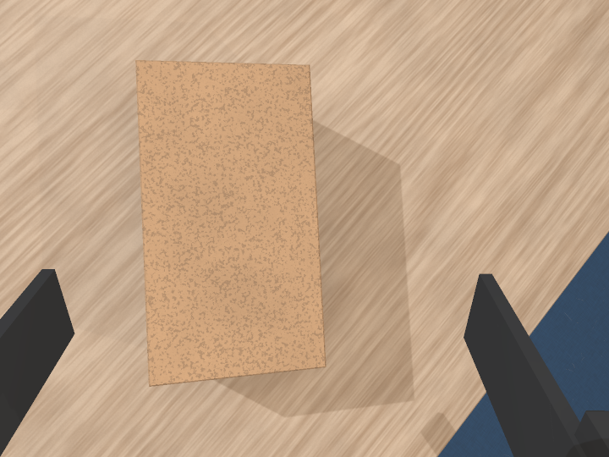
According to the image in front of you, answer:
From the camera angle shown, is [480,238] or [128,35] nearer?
[128,35]

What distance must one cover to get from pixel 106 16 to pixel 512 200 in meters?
0.308

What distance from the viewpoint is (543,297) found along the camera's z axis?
0.351 metres

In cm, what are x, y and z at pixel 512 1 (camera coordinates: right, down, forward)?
(15.9, -17.3, 35.7)

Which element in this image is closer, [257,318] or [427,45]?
[257,318]

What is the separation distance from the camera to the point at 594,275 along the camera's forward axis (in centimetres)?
112.7

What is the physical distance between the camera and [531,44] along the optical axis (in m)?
0.358

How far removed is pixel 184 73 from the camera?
0.231m

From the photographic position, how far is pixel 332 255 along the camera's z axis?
0.319 m

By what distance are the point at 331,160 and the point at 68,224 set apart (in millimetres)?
173

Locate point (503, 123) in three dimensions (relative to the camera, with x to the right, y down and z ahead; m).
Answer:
(0.149, -0.079, 0.350)

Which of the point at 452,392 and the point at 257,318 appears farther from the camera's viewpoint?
the point at 452,392

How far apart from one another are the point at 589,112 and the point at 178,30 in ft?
1.032

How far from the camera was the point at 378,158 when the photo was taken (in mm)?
329

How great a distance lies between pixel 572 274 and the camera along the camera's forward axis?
14.04 inches

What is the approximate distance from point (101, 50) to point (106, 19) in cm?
2.0

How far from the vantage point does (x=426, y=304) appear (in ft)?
1.086
